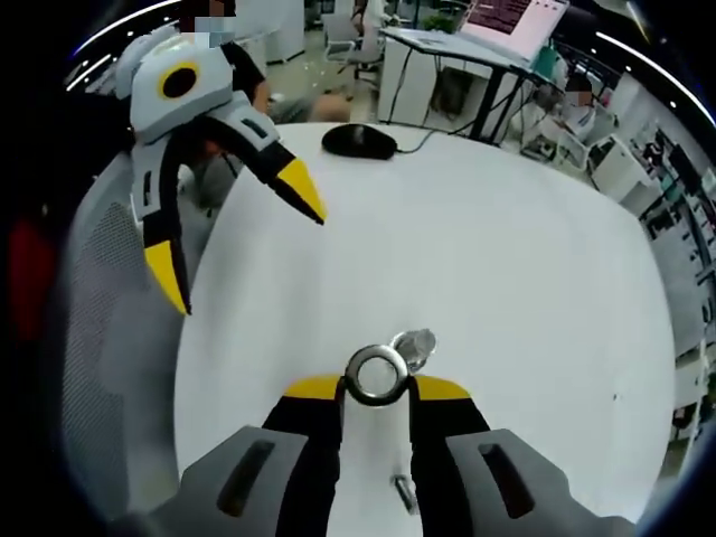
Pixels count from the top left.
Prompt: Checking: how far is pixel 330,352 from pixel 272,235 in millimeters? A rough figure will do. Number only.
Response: 145

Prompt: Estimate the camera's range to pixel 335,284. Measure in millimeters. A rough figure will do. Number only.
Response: 230

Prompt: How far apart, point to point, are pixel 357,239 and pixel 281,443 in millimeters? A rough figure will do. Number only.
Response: 221

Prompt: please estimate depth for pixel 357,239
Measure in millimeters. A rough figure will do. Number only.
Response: 254

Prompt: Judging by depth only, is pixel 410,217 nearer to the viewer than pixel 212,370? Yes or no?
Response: no

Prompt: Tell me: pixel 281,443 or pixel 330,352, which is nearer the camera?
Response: pixel 281,443

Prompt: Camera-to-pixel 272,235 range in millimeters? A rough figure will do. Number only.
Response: 251

